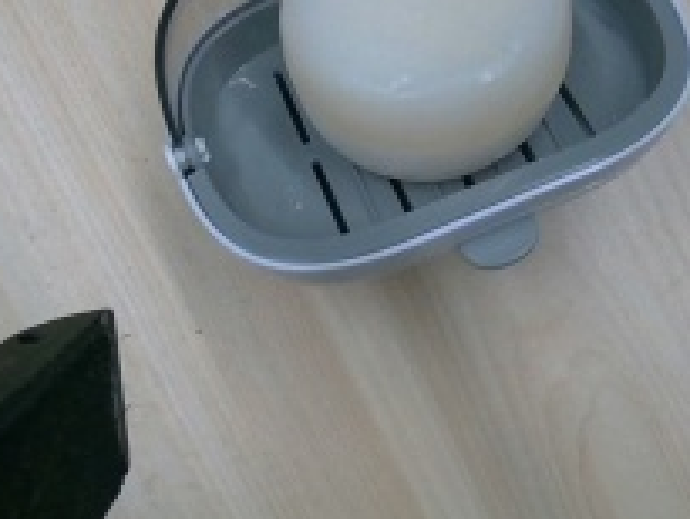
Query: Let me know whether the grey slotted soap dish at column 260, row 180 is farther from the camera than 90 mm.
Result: Yes
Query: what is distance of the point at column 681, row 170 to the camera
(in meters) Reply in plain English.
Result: In camera coordinates, the point at column 681, row 170 has a depth of 0.228 m.
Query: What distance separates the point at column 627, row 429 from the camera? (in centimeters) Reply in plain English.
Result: From the viewpoint of this photo, the point at column 627, row 429 is 22.8 cm away.
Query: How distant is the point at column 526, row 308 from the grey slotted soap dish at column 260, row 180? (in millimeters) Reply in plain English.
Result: distance from the grey slotted soap dish at column 260, row 180 to the point at column 526, row 308 is roughly 93 mm
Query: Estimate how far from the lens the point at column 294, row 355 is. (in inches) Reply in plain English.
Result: The point at column 294, row 355 lies at roughly 8.9 in from the camera.
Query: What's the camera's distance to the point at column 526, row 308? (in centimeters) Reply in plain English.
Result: The camera sees the point at column 526, row 308 at a depth of 22.7 cm.
